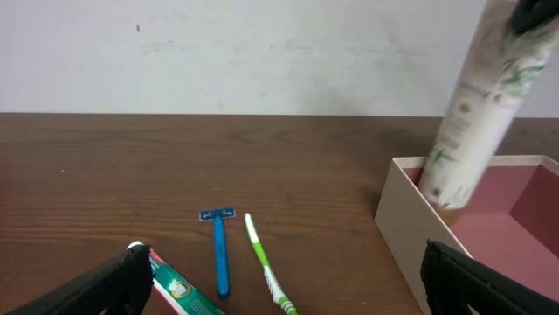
- Figure out the distance from the fingertips to the toothbrush at (278, 296). No need to be exact. Use a full sentence.
- The Euclidean distance from the gripper fingertips to the toothbrush at (278, 296) is 179 millimeters.
- In the left-right direction, how far is the box at (503, 232) from the fingers? No need to be exact. Use a full sentence.
- The side offset from the fingertips to the box at (503, 232) works out to 272 millimeters right.
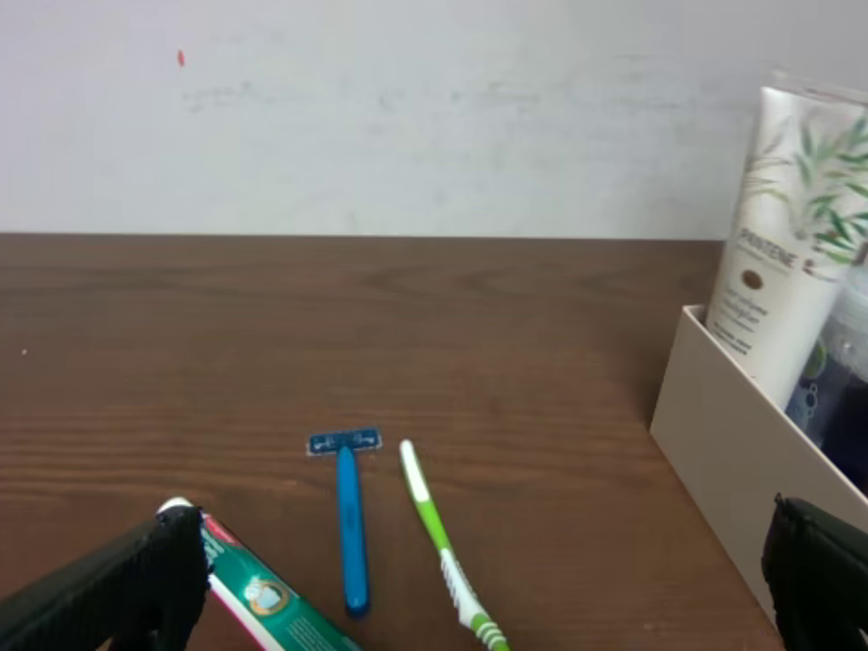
- Figure out the distance from the fingertips to the toothbrush at (476, 621). No need to be exact. Use a full sentence.
- The Euclidean distance from the gripper fingertips to the toothbrush at (476, 621) is 177 millimeters.
- In the left-right direction, how far is the tube at (838, 134) from the fingers? No need to be exact. Use a full sentence.
- The side offset from the fingertips to the tube at (838, 134) works out to 148 millimeters right.
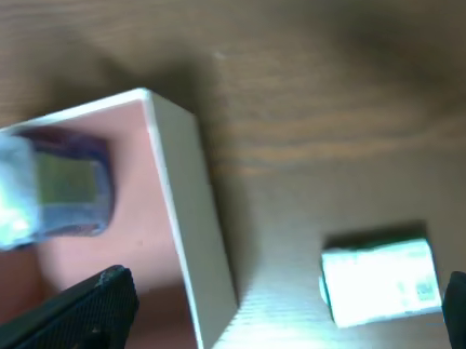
- Figure out the distance from the fingertips to the box at (161, 238). No need to be exact. Use a full sentence.
- The Euclidean distance from the gripper fingertips to the box at (161, 238) is 264 millimeters.
